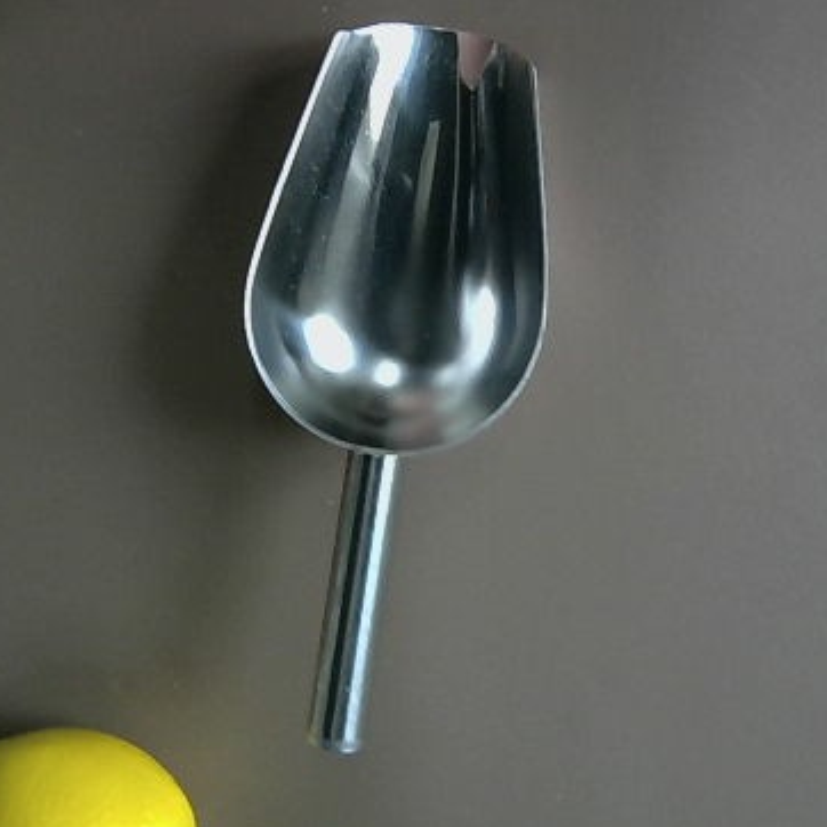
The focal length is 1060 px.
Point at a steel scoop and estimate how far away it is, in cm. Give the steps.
Position in the image: (394, 291)
Endpoints: (268, 387), (522, 387)
Size in pixels = 522 - 268 = 254 px
Physical size ~ 8.2 cm
Distance from the camera = focal length * physical size / size in pixels = 1060 * 8.2 / 254 = 34.2 cm
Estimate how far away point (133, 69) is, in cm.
38.4
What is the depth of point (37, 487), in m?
0.395
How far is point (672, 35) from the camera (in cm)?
37.7
